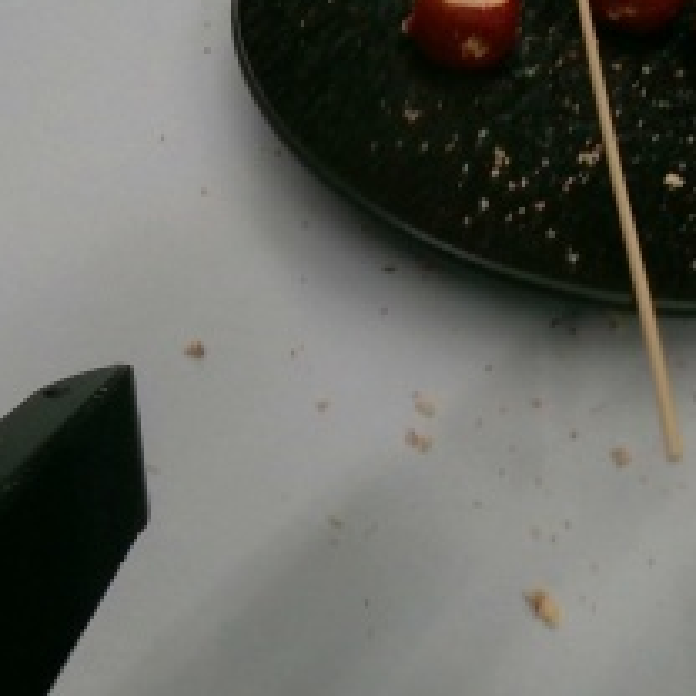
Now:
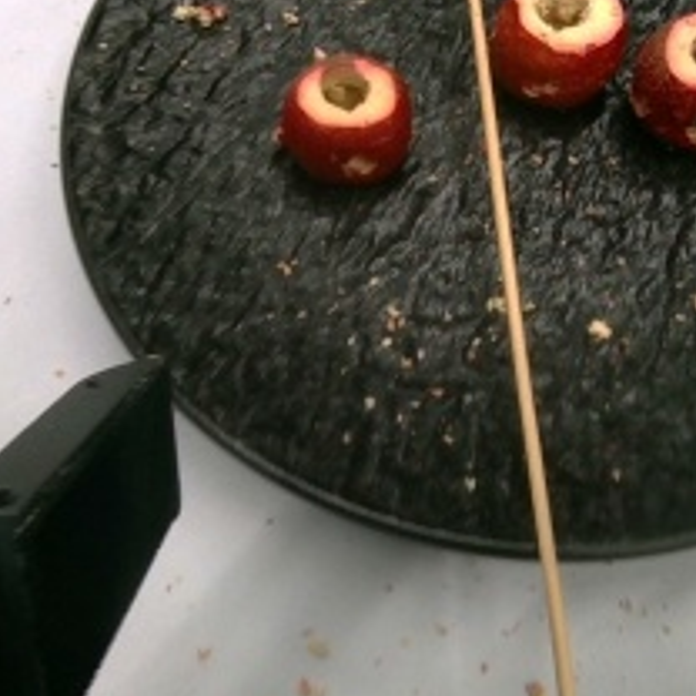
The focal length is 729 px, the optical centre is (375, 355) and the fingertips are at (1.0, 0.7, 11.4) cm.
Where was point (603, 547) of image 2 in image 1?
[691, 303]
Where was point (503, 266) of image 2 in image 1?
[599, 127]
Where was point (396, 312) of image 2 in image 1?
[502, 154]
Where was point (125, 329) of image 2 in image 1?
[284, 129]
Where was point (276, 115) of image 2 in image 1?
[401, 18]
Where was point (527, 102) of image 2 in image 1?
[609, 24]
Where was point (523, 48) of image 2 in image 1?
out of view
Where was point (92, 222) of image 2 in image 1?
[255, 59]
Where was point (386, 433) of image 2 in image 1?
[498, 224]
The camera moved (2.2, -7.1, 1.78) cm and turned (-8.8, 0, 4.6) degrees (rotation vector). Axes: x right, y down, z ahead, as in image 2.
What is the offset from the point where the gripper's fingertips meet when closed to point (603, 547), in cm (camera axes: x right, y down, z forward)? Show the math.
Same point in image 1: (691, 303)
Lens distortion: small
With the camera's turn undone = (691, 303) rotated by (8.8, 0, -4.6) degrees = (689, 162)
Parallax in y = 162 - 547 = -385 px
Pixels from centre = 162 - 355 = -193 px
Depth = (focal length * move down - pixels from centre * move ahead) / parallax = (729 * (-7.1) - (-193) * 1.78) / (-385) = (-5175.9 - (-343.54)) / (-385) = -4832.36 / (-385) = 12.6 cm
Right of the camera = (x - centre x) * depth / focal length = (603 - 375) * 12.6 / 729 = 3.9 cm
Down from the camera = (y - centre y) * depth / focal length = (547 - 355) * 12.6 / 729 = 3.3 cm
Offset = (right, down, depth) - fingertips = (3.9, 3.3, 12.6) - (1.0, 0.7, 11.4) = (2.9, 2.6, 1.2) cm
Would closing now pinch that exact spot? no
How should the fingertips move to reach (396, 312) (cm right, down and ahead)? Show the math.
Same point in image 1: (502, 154)
Lens distortion: small
With the camera's turn undone = (502, 154) rotated by (8.8, 0, -4.6) degrees = (487, 17)
Parallax in y = 17 - 312 = -295 px
Pixels from centre = 17 - 355 = -338 px
Depth = (focal length * move down - pixels from centre * move ahead) / parallax = (729 * (-7.1) - (-338) * 1.78) / (-295) = (-5175.9 - (-601.64)) / (-295) = -4574.26 / (-295) = 15.5 cm
Right of the camera = (x - centre x) * depth / focal length = (396 - 375) * 15.5 / 729 = 0.4 cm
Down from the camera = (y - centre y) * depth / focal length = (312 - 355) * 15.5 / 729 = -0.9 cm
Offset = (right, down, depth) - fingertips = (0.4, -0.9, 15.5) - (1.0, 0.7, 11.4) = (-0.6, -1.6, 4.1) cm
Would closing now pinch that exact spot? no
